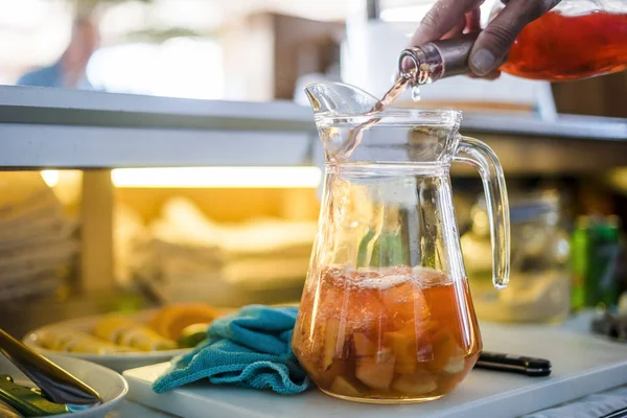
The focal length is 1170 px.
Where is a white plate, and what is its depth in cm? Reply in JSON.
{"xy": [105, 360], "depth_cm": 102.6}
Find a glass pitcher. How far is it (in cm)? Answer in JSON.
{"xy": [392, 252], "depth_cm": 85.5}
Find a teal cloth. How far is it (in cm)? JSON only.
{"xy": [242, 353], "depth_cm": 92.3}
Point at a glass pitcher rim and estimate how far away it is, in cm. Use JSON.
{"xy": [388, 113], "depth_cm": 85.6}
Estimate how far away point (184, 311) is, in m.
1.182
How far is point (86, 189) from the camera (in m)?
1.491
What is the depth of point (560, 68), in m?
1.023
